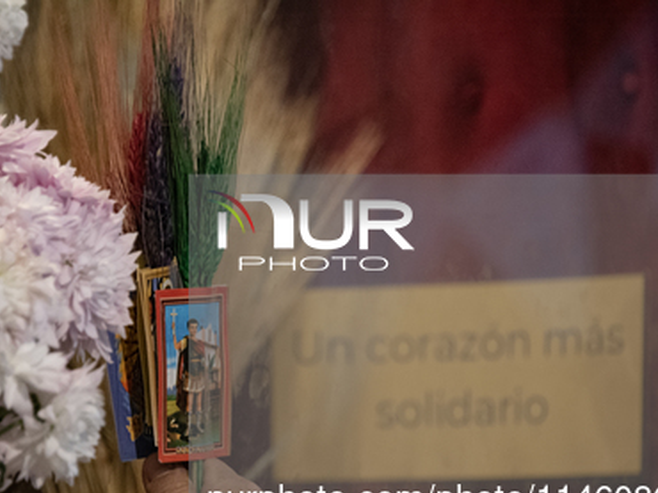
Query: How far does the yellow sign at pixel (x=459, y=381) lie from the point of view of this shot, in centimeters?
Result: 77.1cm
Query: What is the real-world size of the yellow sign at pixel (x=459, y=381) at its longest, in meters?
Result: 0.265m
